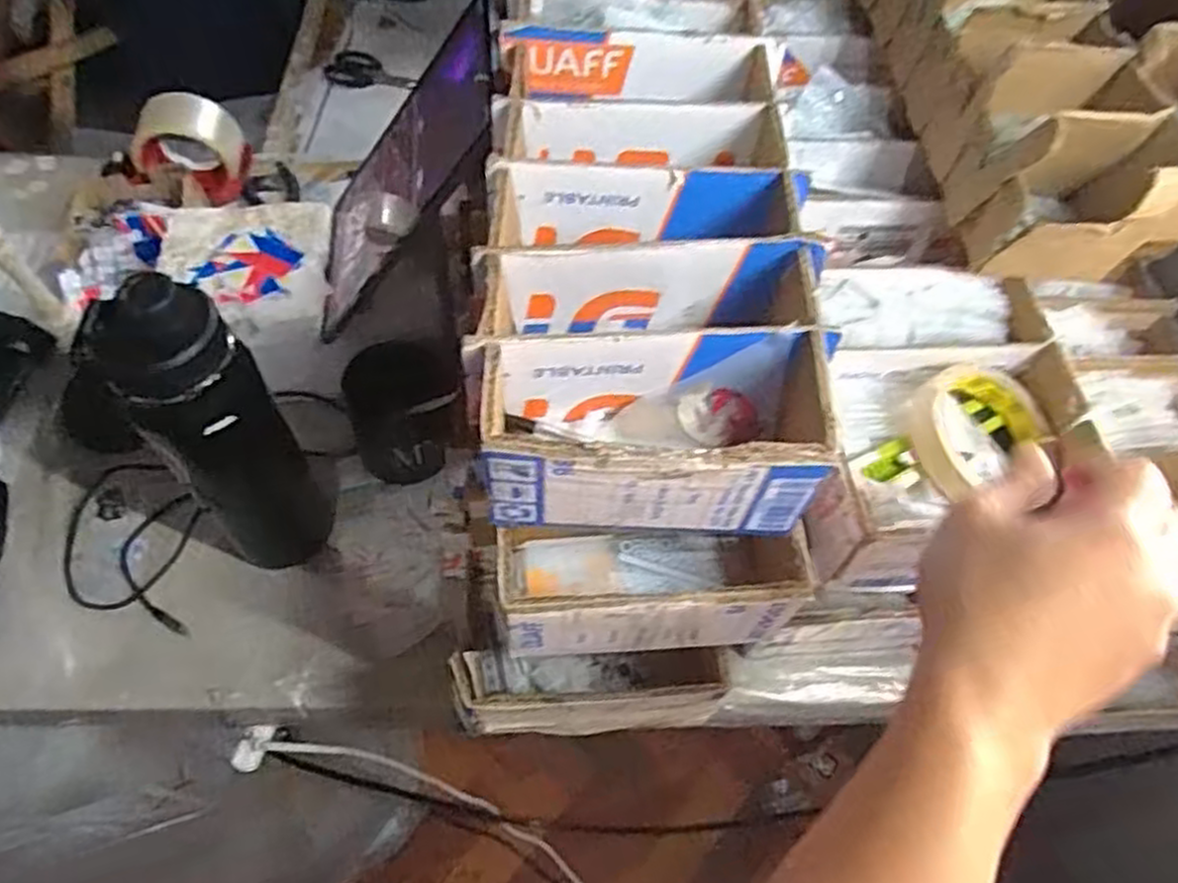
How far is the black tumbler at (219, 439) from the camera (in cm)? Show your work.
Edge pixels: (117, 290), (321, 551)
True size ≈ 22.1 cm
Size in the image = √((321 - 117)² + (551 - 290)²) = 331 px
Focal length ≈ 760 px
Distance from the camera = focal length × true size / size in the image = 760 × 22.1 / 331 = 50.7 cm
